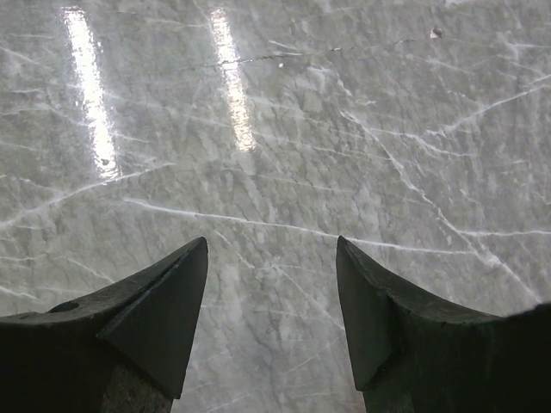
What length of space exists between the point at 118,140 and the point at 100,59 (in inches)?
2.58

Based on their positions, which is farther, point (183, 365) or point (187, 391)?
point (187, 391)

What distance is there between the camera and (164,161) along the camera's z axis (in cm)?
27.5

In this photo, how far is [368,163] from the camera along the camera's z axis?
0.313 metres

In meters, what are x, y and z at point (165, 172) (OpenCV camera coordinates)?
(-0.095, -0.026, 0.276)

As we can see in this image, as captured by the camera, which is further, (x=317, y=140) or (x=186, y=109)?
(x=317, y=140)

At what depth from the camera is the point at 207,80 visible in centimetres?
28.3

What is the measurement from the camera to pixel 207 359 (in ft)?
0.924

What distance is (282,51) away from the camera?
0.297 meters

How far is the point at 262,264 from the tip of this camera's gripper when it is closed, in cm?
14.7

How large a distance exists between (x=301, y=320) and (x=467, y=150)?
0.233 m

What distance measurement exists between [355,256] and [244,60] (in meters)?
0.230

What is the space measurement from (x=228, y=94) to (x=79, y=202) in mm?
147

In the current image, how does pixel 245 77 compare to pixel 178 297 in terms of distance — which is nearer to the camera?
pixel 178 297

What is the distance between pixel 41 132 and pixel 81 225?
0.077 m

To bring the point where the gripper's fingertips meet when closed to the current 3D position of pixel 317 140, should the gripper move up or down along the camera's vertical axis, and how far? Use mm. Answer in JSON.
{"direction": "up", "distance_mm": 76}

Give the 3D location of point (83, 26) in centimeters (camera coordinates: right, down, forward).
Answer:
(-15.6, -14.1, 26.3)

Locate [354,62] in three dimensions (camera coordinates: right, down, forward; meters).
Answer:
(0.067, -0.131, 0.311)

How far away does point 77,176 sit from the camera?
10.30 inches

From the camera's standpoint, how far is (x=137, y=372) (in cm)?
7.8

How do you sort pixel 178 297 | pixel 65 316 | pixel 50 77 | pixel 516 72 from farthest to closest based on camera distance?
pixel 516 72 > pixel 50 77 > pixel 178 297 > pixel 65 316

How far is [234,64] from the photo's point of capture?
28.8 centimetres

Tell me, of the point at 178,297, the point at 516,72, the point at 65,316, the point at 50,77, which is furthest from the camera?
the point at 516,72

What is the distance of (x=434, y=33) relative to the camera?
0.328m

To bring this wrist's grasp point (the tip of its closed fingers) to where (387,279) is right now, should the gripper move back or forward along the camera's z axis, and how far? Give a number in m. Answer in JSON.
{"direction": "back", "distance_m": 0.053}

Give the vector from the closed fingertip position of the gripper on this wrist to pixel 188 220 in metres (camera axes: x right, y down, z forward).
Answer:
(-0.071, -0.005, 0.130)

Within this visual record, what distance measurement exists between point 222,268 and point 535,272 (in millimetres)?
324
